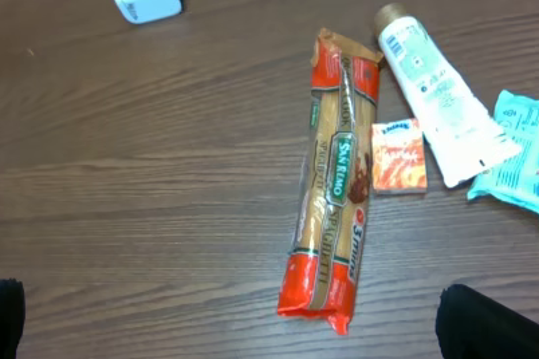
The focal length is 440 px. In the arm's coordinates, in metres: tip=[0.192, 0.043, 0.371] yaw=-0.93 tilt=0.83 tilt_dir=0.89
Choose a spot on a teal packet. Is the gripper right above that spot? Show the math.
Teal packet: at (524, 181)
Going straight down, the gripper lands at: (329, 311)
Offset right in the image ~ 0.190 m
Offset up in the image ~ 0.116 m
Image right, in the arm's axes = (cos(yaw), sin(yaw)) = (cos(-0.93), sin(-0.93)) = (0.598, -0.802)
Image up, in the arm's axes = (-sin(yaw), cos(yaw)) = (0.802, 0.598)
Move = offset right * image right + offset up * image up = 0.190 * (0.598, -0.802) + 0.116 * (0.802, 0.598) = (0.207, -0.083) m
Target = tip + move = (0.192, 0.043) + (0.207, -0.083) = (0.399, -0.040) m
Distance to move = sqrt(0.207**2 + (-0.083)**2) = 0.223 m
Lined up (within 0.02 m)? 0.223 >= 0.02, so no
